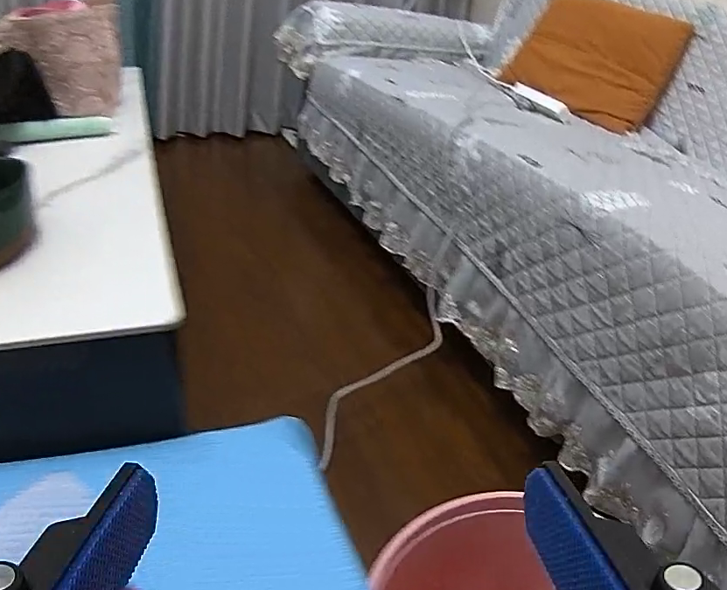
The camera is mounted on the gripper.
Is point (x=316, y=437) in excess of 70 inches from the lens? no
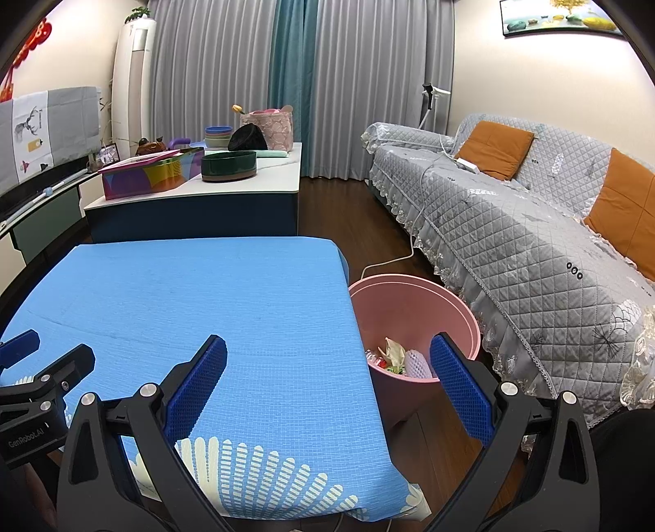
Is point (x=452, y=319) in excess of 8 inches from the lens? yes
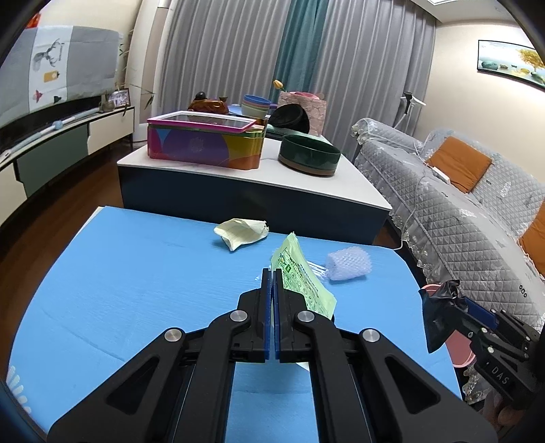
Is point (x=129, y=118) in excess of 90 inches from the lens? no
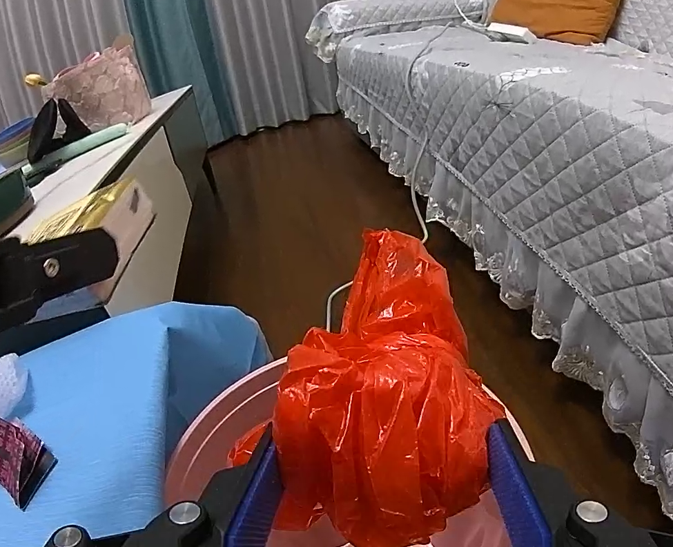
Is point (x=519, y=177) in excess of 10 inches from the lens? yes
